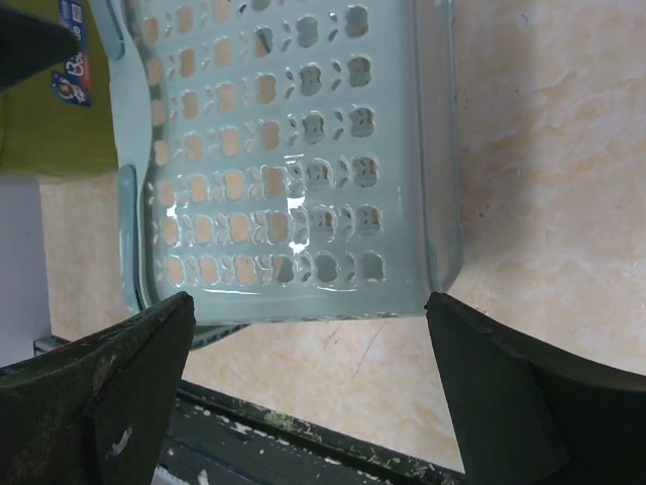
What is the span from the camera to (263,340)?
1.442 feet

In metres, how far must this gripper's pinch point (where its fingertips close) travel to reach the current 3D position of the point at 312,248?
0.047

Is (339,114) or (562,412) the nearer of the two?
(562,412)

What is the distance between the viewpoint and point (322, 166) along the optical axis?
183mm

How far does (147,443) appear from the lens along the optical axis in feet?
0.351

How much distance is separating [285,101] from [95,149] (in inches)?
16.43

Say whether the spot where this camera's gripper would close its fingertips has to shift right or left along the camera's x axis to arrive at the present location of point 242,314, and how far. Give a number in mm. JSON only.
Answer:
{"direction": "left", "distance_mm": 39}

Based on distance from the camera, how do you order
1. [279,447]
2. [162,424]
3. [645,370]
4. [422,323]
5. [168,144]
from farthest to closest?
[279,447] → [422,323] → [645,370] → [168,144] → [162,424]

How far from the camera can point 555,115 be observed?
27.2 centimetres

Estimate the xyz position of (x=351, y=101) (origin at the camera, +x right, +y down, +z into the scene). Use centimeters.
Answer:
(1.3, -6.4, 17.6)

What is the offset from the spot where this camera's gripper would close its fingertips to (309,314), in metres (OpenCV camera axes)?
(-0.003, 0.014, 0.050)

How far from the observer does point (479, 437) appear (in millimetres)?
104

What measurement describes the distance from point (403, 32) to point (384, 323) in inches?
9.76

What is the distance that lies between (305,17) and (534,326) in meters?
0.257

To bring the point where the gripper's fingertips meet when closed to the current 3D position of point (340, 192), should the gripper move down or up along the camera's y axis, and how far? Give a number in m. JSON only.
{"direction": "up", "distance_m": 0.045}

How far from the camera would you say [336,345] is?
0.387m

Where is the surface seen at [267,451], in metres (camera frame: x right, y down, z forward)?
(-0.063, 0.234, 0.448)

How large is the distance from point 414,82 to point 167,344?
0.145 meters

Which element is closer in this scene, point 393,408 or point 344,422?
point 393,408

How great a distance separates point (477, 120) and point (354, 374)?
248mm

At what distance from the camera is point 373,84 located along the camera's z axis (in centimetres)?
17.3

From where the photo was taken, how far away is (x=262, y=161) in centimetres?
19.3

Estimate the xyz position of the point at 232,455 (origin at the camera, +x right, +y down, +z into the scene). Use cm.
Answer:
(-11.0, 25.5, 47.9)

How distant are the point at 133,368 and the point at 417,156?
0.138 meters

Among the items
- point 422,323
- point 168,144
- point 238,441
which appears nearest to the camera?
point 168,144

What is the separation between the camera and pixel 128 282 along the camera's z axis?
22.5 cm
